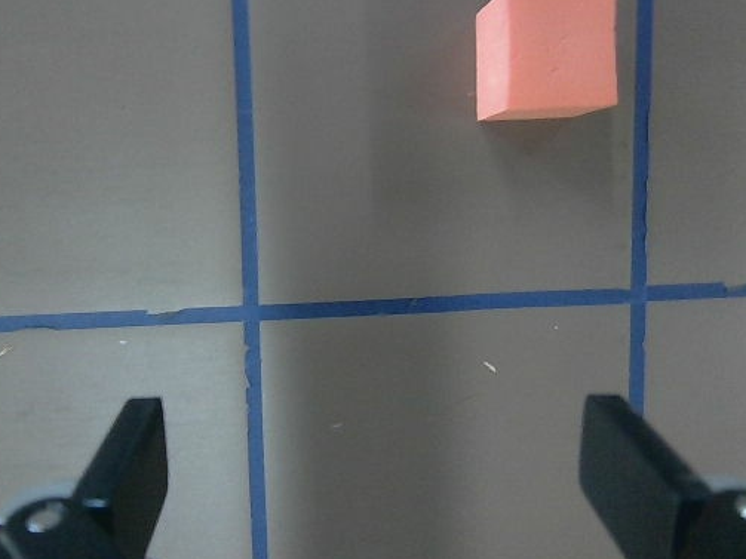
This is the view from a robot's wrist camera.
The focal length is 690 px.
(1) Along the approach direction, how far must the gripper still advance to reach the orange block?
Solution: 22.5 centimeters
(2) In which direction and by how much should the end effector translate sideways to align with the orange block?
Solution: Right by 9.8 centimeters
